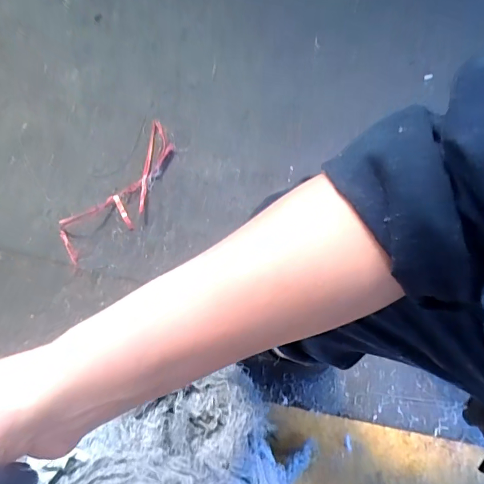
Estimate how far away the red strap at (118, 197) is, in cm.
84.4
